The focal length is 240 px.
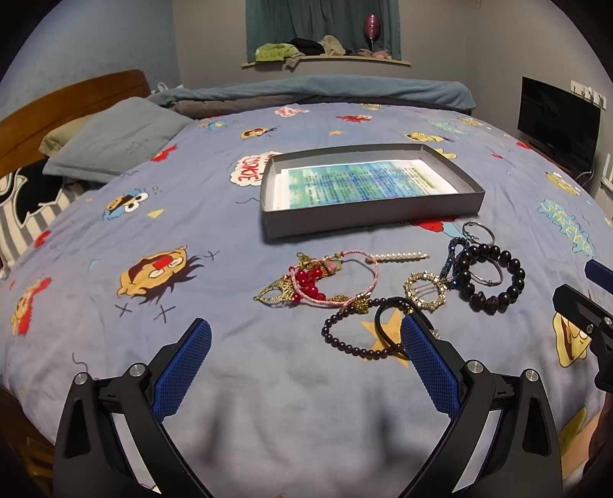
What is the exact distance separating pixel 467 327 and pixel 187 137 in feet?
2.999

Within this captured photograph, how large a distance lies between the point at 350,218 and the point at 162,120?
3.477ft

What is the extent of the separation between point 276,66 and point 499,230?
2325 mm

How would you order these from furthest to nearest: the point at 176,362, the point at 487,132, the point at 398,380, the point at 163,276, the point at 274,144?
the point at 487,132
the point at 274,144
the point at 163,276
the point at 398,380
the point at 176,362

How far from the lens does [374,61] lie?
165.1cm

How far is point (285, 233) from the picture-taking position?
10.35 inches

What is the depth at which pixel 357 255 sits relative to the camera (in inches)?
9.29

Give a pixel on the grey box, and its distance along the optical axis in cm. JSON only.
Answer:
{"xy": [368, 222], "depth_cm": 26.1}

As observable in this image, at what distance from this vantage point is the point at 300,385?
14.5 cm

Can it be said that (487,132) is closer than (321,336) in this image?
No

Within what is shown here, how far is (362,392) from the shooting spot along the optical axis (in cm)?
13.8

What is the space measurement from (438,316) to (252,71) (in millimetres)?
2433

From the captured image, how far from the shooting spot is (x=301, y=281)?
20.5 centimetres

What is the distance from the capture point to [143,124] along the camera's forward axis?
0.705 meters

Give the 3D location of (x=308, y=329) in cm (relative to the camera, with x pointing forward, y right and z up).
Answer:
(17.7, 0.1, -5.9)

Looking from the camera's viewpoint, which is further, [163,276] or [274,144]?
[274,144]

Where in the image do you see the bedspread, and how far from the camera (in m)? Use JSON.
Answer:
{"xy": [153, 345], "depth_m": 0.159}

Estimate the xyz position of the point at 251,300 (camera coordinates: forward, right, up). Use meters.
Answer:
(0.201, -0.048, -0.042)

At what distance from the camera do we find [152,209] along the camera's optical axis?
352 mm
